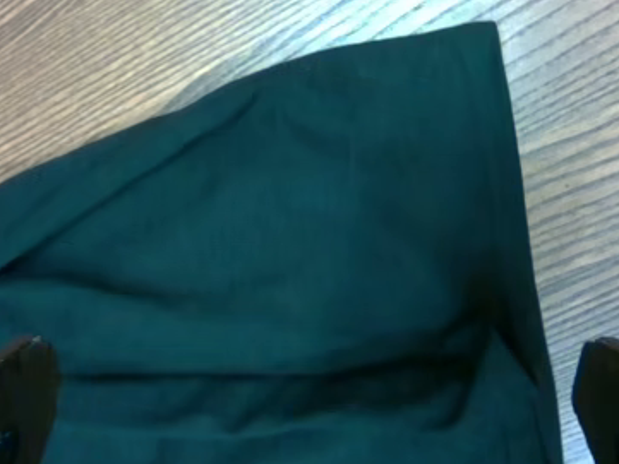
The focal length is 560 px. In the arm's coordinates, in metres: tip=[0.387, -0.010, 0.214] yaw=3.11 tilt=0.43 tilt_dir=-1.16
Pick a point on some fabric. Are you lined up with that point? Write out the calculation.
Fabric: pixel (258, 259)
Spot straight below the gripper: (394, 210)
Error right in the picture ≈ -0.079 m
Error up in the picture ≈ -0.032 m
Picture right, in the arm's axes = (cos(yaw), sin(yaw)) = (cos(3.11), sin(3.11)) = (-1.000, 0.032)
Picture up, in the arm's axes = (-sin(yaw), cos(yaw)) = (-0.032, -1.000)
Move = error right × picture right + error up × picture up = -0.079 × (-1.000, 0.032) + (-0.032) × (-0.032, -1.000) = (0.080, 0.029) m
Goal = tip + move = (0.387, -0.010) + (0.080, 0.029) = (0.467, 0.019) m
Length of the move = √(0.080² + 0.029²) = 0.085 m
Lined up (within 0.02 m)? 0.085 ≥ 0.02, so no
